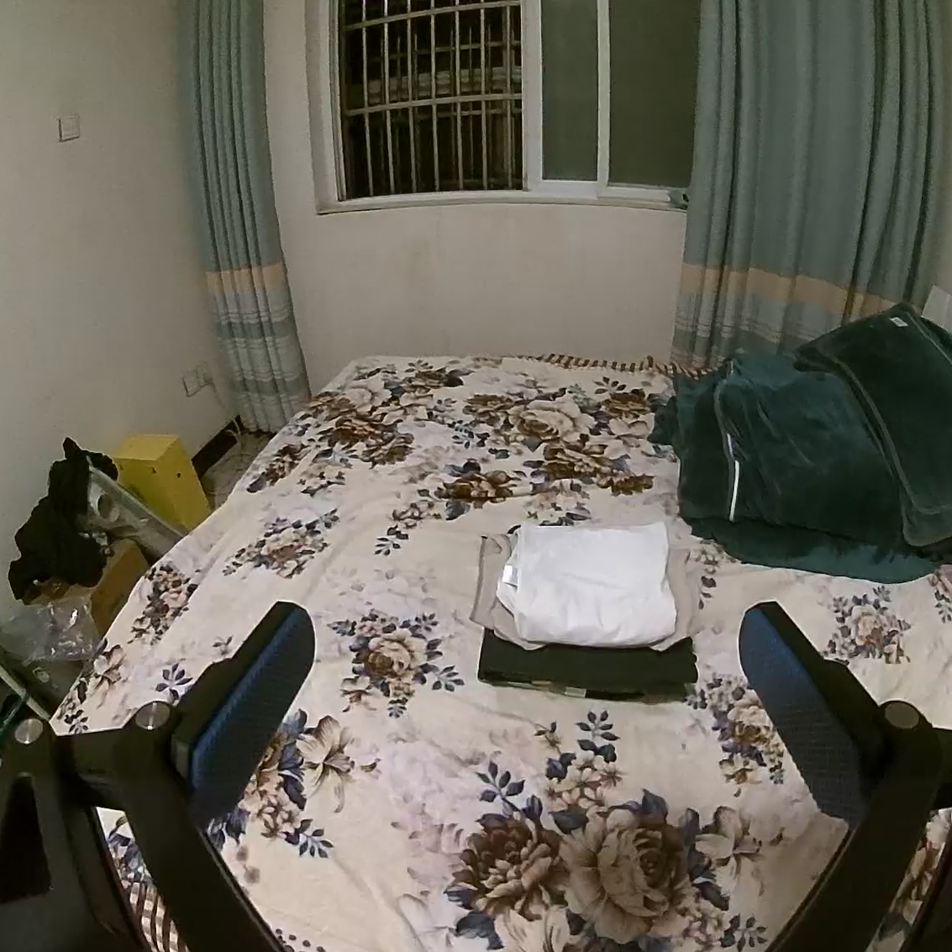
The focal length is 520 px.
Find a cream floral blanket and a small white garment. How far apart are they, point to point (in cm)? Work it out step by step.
Cream floral blanket: at (425, 818), depth ≈ 64.2 cm
Small white garment: at (574, 583), depth ≈ 76.6 cm
Difference in the image plane ≈ 42.3 cm
Depth difference = 76.6 − 64.2 = 12.4 cm
Distance = √(difference in the image plane² + depth difference²) = √(42.3² + 12.4²) = 44.1 cm
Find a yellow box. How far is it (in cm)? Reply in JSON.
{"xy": [154, 465], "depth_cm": 168.8}
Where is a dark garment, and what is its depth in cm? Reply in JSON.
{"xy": [649, 675], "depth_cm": 74.5}
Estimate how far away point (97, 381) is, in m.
1.572
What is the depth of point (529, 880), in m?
0.564
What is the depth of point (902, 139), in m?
1.219
